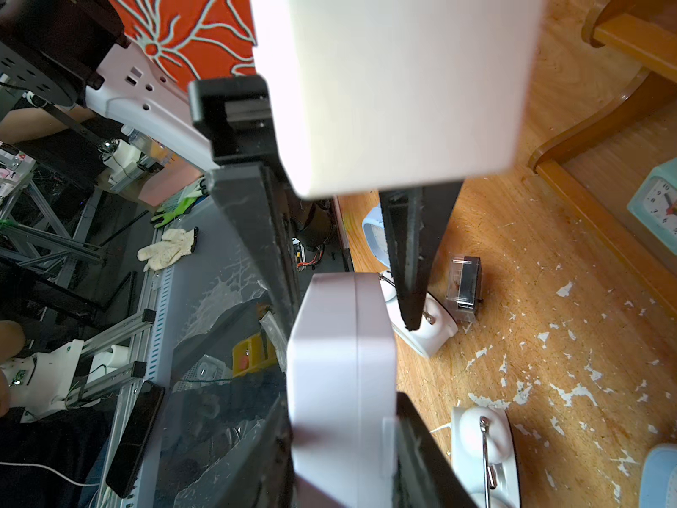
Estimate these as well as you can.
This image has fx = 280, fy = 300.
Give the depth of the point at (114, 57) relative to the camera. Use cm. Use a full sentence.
The depth of the point at (114, 57) is 24.7 cm.
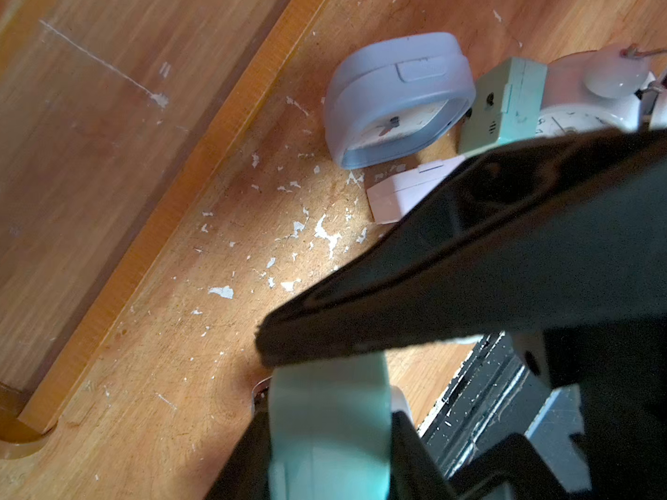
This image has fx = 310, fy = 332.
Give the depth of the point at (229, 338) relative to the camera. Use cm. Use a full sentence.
The depth of the point at (229, 338) is 25.5 cm.
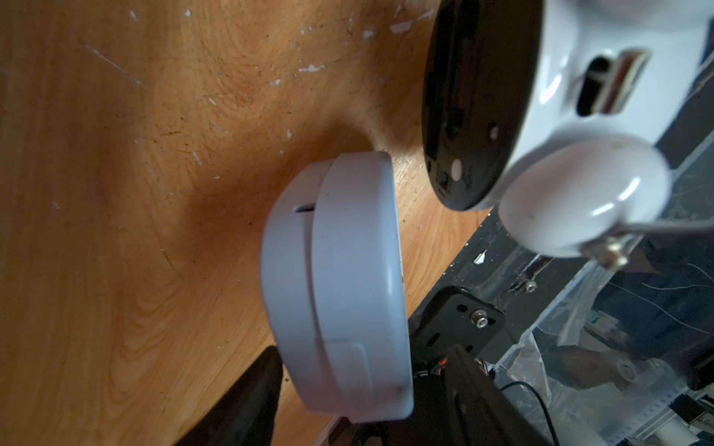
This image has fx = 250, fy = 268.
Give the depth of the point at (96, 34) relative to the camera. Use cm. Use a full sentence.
The depth of the point at (96, 34) is 10.1 cm.
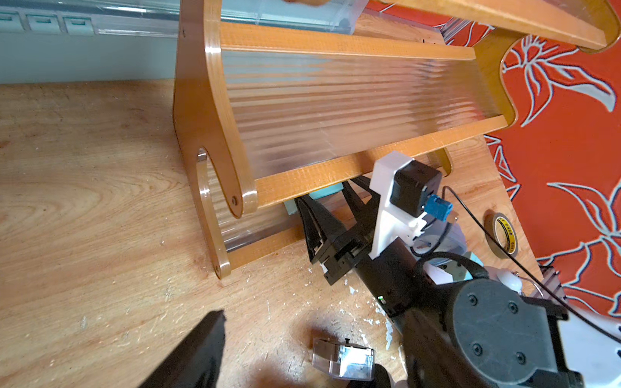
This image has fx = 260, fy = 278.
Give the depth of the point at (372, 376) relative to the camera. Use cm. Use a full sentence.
The depth of the point at (372, 376) is 30.1 cm.
